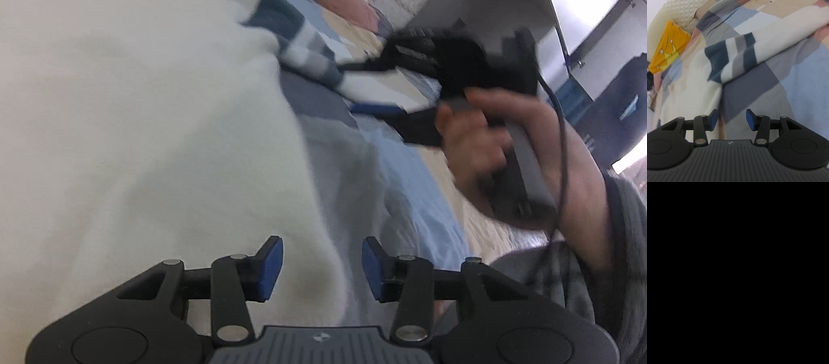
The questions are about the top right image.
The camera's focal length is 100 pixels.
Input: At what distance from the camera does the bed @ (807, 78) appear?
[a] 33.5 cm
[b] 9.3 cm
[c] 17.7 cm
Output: [c]
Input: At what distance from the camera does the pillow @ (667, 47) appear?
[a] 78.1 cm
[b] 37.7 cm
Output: [a]
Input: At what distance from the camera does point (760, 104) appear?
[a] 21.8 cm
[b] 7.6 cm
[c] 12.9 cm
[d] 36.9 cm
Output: [a]
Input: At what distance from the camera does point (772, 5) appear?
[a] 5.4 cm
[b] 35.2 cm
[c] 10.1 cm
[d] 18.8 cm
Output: [b]
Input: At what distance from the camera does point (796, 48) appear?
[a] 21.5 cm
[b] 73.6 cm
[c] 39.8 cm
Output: [a]
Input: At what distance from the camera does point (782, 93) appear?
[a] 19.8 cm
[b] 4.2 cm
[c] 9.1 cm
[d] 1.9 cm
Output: [a]
